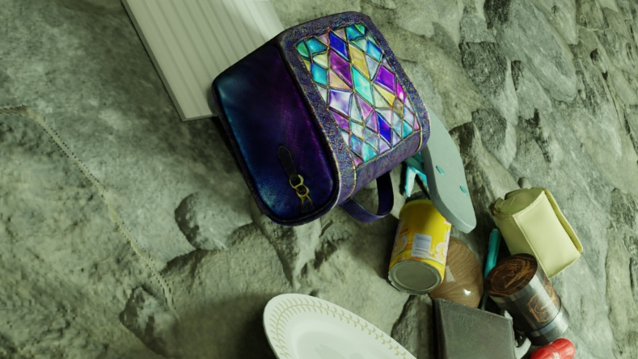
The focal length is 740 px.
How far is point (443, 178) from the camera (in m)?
0.931
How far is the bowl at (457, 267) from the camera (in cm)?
97.7
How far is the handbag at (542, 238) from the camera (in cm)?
107.0
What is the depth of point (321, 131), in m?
0.761
